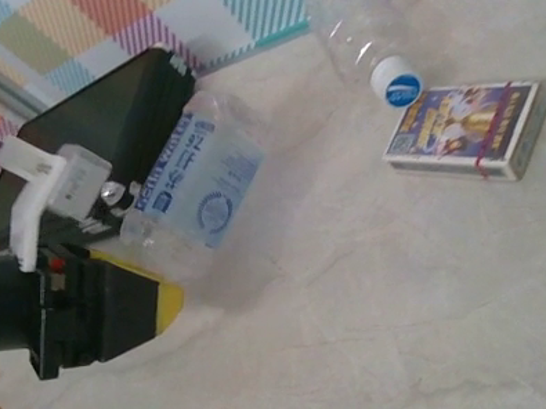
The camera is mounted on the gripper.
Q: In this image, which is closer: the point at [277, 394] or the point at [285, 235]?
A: point at [277, 394]
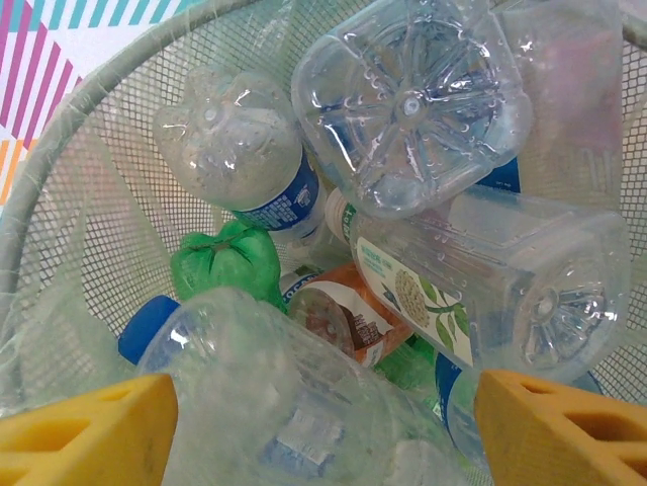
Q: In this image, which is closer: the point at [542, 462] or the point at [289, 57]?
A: point at [542, 462]
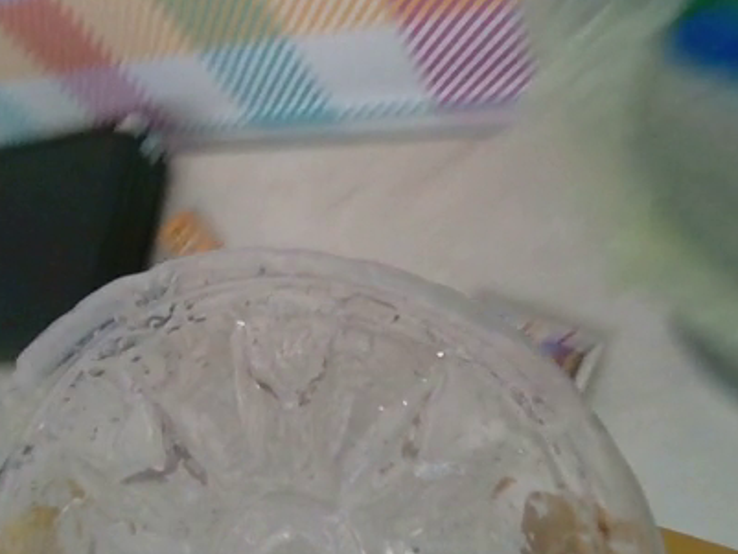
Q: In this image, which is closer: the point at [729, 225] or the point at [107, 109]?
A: point at [729, 225]
